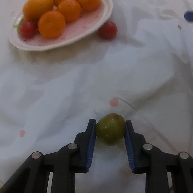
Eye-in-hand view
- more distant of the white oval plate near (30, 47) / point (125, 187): The white oval plate near (30, 47)
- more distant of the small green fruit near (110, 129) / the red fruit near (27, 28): The red fruit
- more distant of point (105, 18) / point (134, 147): Point (105, 18)
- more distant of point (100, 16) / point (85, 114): Point (100, 16)
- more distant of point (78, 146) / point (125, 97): Point (125, 97)
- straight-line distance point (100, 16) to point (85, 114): 6.1 inches
